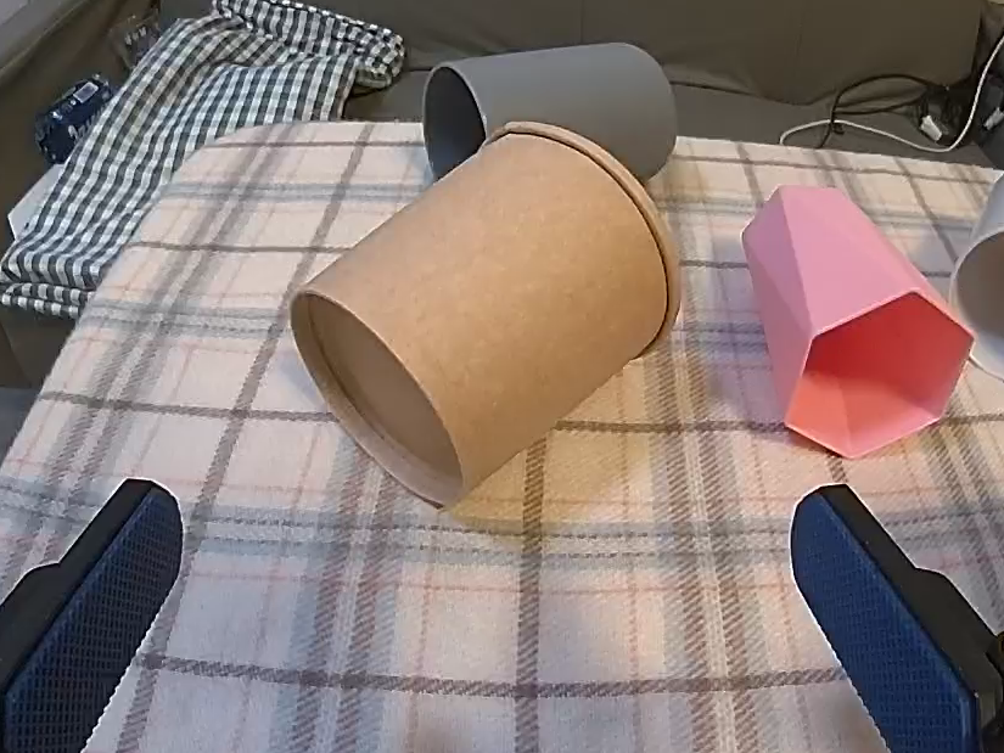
### width check, the brown paper cup @ (527,275) vs 40 millimetres: is it wider
yes

### Where along the depth axis is the checked cloth @ (251,61), counting from the camera? No need to be exact.
811 millimetres

### Give me a length estimate for the brown paper cup @ (527,275). No need to be exact.
118 millimetres

### Tell me which of the brown paper cup @ (527,275) and the grey cup @ (609,94) sits nearer to the lens.
the brown paper cup

